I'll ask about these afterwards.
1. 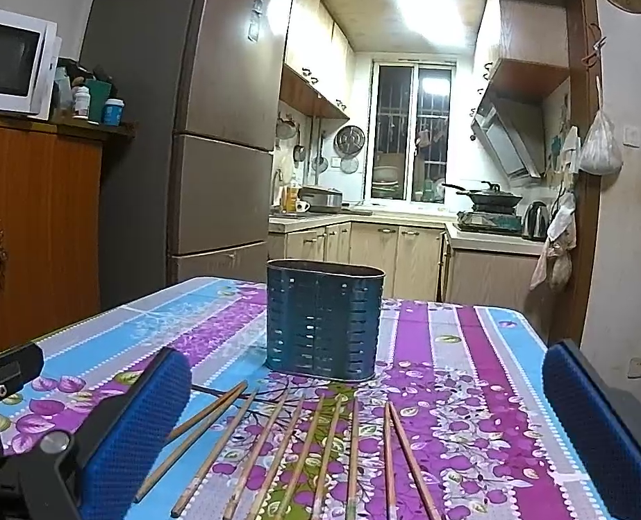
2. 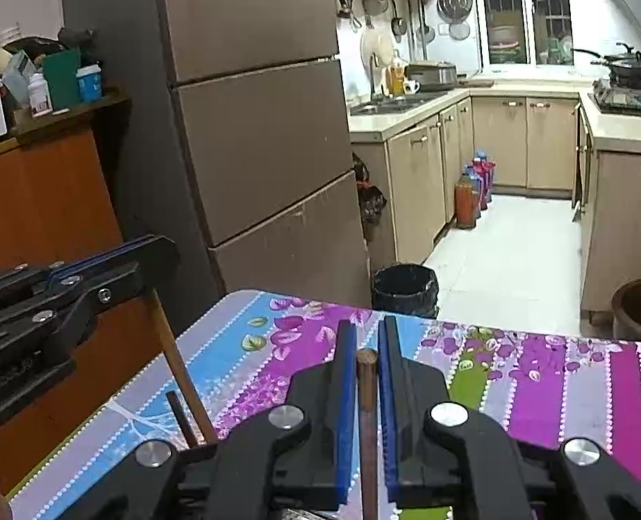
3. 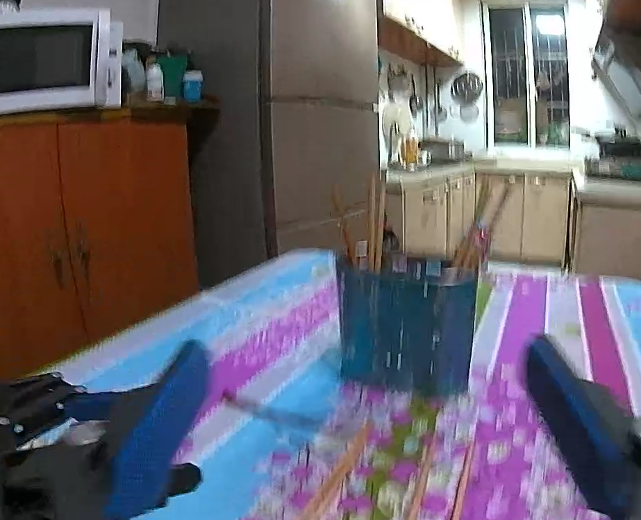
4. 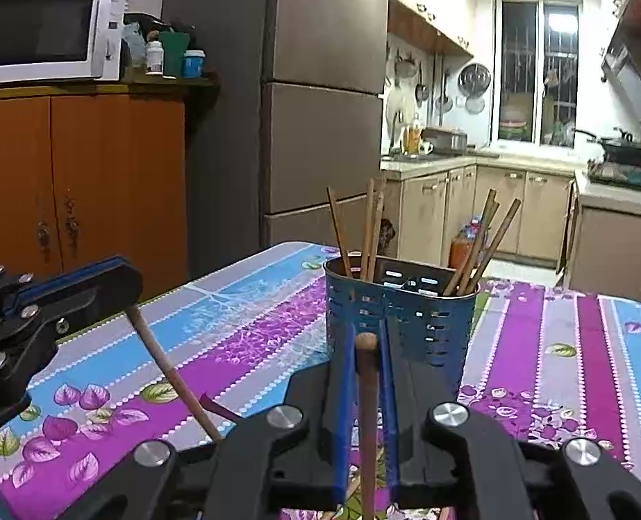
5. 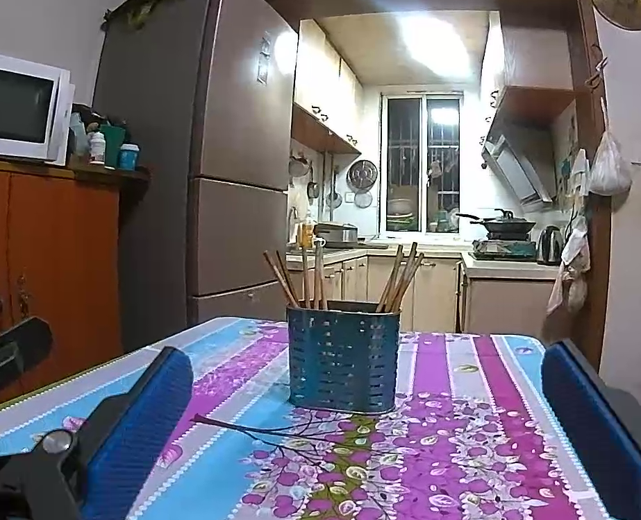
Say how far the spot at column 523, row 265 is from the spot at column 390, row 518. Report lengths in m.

1.9 m

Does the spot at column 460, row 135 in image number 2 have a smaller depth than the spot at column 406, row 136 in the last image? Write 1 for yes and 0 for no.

1

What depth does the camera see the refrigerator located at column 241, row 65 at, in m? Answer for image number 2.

0.8 m

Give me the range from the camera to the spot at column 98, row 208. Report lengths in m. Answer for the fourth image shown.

0.9 m

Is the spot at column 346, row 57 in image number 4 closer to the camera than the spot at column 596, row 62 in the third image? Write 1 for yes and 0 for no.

1

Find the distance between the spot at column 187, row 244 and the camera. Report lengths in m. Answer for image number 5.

1.2 m

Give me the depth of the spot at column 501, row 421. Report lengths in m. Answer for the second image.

0.4 m

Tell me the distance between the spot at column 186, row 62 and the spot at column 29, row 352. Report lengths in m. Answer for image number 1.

1.1 m

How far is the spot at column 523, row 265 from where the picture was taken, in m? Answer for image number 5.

1.9 m

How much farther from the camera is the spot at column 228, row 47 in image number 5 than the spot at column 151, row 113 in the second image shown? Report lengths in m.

0.4 m

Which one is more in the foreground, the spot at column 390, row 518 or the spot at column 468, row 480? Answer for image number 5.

the spot at column 390, row 518

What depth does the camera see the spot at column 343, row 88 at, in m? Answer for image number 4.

1.2 m

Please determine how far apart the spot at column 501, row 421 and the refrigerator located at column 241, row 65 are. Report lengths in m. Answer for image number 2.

0.8 m

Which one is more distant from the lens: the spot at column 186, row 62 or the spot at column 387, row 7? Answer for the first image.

the spot at column 387, row 7

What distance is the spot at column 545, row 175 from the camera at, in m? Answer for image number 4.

2.7 m

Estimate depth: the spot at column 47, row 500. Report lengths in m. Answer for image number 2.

0.4 m

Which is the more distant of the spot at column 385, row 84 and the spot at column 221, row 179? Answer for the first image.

the spot at column 385, row 84

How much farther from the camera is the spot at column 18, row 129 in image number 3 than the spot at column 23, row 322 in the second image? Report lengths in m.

0.6 m

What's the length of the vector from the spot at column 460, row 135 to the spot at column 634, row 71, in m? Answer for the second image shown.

1.2 m

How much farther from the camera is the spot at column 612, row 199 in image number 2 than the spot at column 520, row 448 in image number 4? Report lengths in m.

1.1 m

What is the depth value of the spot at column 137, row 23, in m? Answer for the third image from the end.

1.3 m

